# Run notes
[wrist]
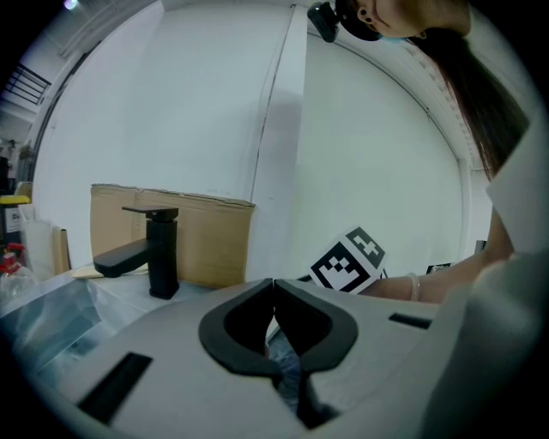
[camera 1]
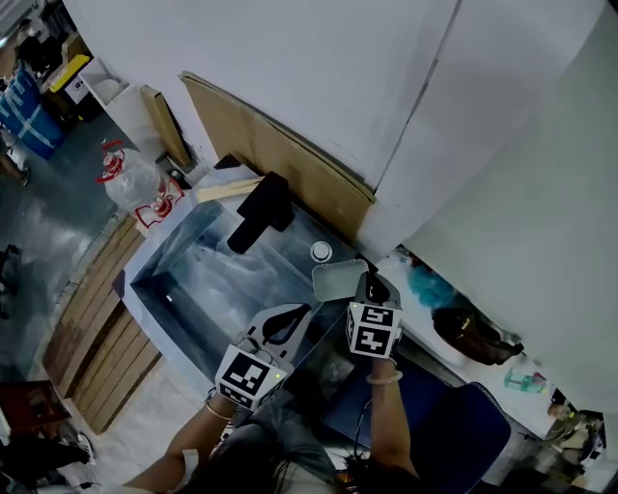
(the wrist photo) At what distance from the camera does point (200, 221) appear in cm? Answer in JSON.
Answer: {"answer_cm": 27.5}
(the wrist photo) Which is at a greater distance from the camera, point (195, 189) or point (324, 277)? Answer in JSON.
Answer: {"answer": "point (195, 189)"}
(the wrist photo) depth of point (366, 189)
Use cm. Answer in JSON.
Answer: {"answer_cm": 63.0}
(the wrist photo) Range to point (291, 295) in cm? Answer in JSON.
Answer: {"answer_cm": 8.0}
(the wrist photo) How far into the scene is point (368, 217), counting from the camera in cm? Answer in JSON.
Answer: {"answer_cm": 64.2}
